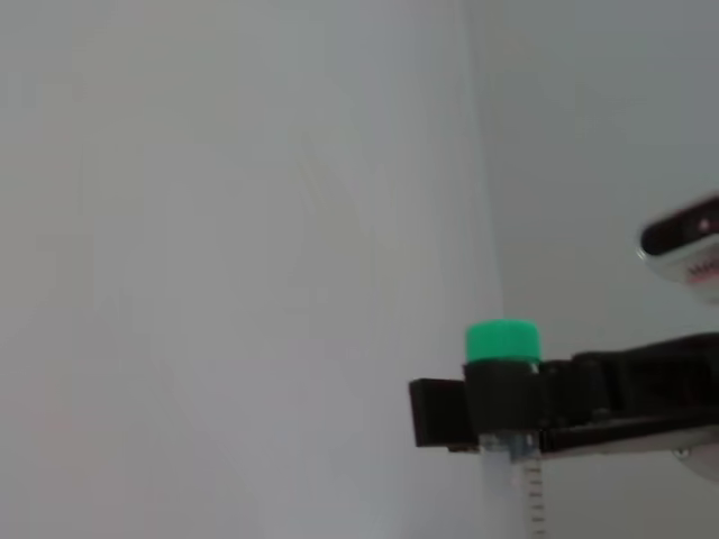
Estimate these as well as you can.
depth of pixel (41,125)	325 millimeters
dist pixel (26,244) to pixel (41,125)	59 millimeters
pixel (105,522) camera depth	313 millimeters
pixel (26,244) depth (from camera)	308 millimeters
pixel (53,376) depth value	307 millimeters
